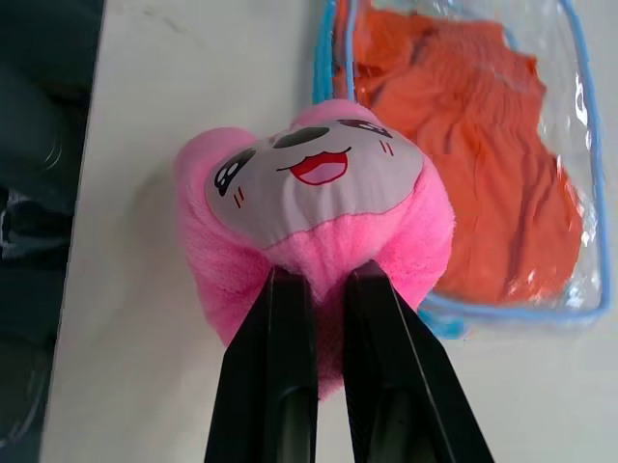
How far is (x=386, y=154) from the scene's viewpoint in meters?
0.094

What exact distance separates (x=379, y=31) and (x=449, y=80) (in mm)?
57

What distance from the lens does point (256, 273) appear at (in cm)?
9.9

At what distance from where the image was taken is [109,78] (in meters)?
0.208

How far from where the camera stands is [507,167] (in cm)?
24.8

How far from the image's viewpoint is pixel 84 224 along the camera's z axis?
0.183 m

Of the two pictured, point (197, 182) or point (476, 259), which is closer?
point (197, 182)

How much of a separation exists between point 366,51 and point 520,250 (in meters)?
0.160

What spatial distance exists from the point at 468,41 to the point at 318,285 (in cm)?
27.2

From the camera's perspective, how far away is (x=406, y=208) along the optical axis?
0.089m

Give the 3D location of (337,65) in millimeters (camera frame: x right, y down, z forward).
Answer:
(21, -101, 231)

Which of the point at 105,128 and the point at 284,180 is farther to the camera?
the point at 105,128

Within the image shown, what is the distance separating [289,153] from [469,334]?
18.2 cm

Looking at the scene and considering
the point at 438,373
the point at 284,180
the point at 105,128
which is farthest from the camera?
the point at 105,128

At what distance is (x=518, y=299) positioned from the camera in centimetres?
23.5

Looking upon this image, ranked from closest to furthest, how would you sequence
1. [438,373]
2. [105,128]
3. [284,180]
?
[438,373] → [284,180] → [105,128]

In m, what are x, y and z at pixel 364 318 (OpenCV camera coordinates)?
(0.011, 0.016, 0.068)

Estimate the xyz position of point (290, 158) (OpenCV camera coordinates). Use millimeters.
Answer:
(-3, -17, 91)

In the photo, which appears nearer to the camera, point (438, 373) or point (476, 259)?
point (438, 373)

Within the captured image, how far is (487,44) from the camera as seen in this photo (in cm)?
28.2

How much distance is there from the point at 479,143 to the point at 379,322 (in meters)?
0.216

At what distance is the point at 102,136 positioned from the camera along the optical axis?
198mm
